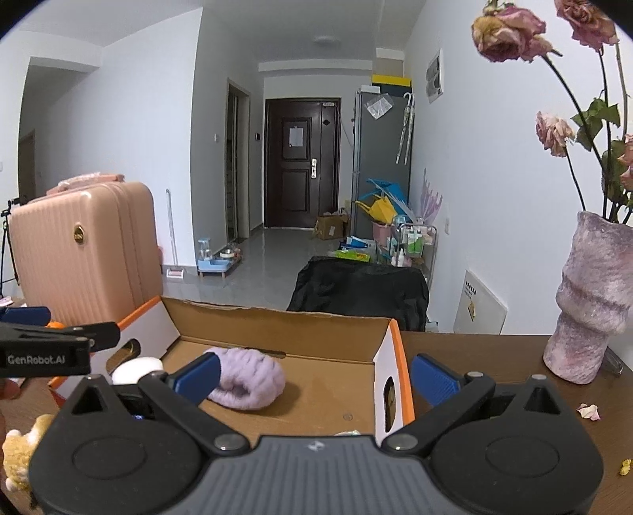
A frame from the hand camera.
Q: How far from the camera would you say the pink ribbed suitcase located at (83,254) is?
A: Maybe 30.9 centimeters.
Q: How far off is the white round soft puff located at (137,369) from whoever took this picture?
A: Around 25.2 centimeters.
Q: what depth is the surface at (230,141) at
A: Approximately 324.1 centimeters.
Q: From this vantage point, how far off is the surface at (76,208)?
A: About 28.5 centimeters.
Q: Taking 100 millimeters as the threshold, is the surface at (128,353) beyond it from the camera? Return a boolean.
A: true
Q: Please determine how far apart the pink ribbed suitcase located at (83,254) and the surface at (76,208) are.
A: ~6.5 centimeters
